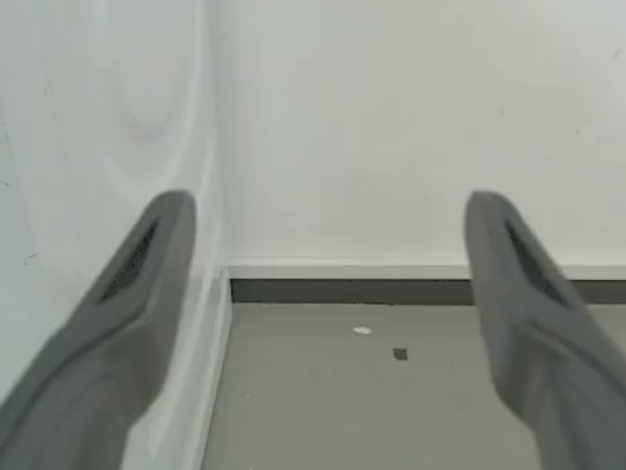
Question: How far back from the lens is pixel column 53, row 58? In centimetres, please. No need to be exact.
Answer: roughly 33 cm

Question: Seen from the camera, which is farther off, pixel column 327, row 0 or pixel column 398, row 316?
Answer: pixel column 398, row 316

Question: Find the distance between pixel column 572, row 180 and pixel column 434, row 221. In centimetres, please. No need to be exact.
Answer: roughly 18 cm

Question: Please report the distance between the lens and pixel column 434, row 221. In centimetres, please. No need to be exact.
Answer: roughly 89 cm

Question: Estimate depth: pixel column 412, row 265. In centimetres, please. No need to be exact.
Answer: roughly 92 cm

Question: depth of pixel column 572, row 180
In centimetres, please. No need to be exact.
Answer: roughly 85 cm

Question: What's the camera's distance to pixel column 299, row 277? In centimetres, please. No need to be exact.
Answer: roughly 93 cm

